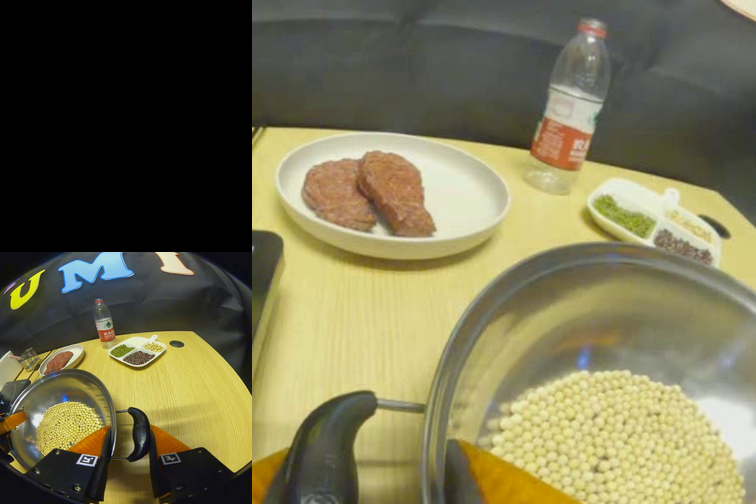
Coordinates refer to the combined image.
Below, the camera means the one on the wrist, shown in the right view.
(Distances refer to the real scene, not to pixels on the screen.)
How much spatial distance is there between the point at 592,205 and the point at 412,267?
234 millimetres

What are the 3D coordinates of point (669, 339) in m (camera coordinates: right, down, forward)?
(0.122, 0.066, 0.273)

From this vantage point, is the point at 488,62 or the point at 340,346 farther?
the point at 488,62

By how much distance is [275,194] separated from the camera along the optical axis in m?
0.336

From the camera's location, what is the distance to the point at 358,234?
0.882 feet

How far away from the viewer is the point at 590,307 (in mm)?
248

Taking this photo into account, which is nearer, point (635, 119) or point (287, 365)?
point (287, 365)

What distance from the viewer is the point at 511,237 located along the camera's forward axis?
0.384 meters

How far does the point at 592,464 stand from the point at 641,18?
2.079 feet

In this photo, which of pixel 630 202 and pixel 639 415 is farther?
pixel 630 202

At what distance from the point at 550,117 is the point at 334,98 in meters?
0.279

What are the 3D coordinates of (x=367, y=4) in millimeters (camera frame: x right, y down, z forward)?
(-136, -356, 410)

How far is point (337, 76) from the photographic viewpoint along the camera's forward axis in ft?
1.510

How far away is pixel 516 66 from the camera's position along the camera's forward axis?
0.520m

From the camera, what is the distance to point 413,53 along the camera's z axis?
18.62 inches

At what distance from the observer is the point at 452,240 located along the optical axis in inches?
11.64

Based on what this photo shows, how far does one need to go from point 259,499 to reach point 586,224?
0.415 meters

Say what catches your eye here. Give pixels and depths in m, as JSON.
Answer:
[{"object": "wide stainless-steel pot", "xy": [648, 320], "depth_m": 0.268}, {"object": "pale wooden table", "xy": [338, 320], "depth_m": 0.242}, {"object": "black curved loop handle", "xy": [323, 494], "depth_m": 0.084}]
